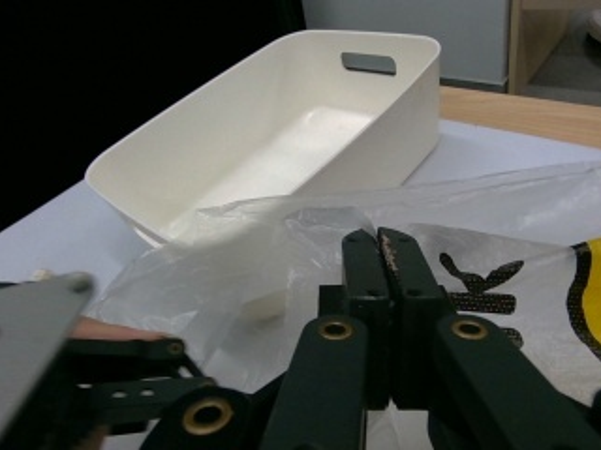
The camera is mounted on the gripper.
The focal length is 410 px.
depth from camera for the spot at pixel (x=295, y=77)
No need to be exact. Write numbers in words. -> four hundred seventy millimetres
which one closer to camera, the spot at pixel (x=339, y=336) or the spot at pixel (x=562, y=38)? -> the spot at pixel (x=339, y=336)
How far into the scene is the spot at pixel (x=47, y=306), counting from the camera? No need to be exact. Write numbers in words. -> one hundred twenty-seven millimetres
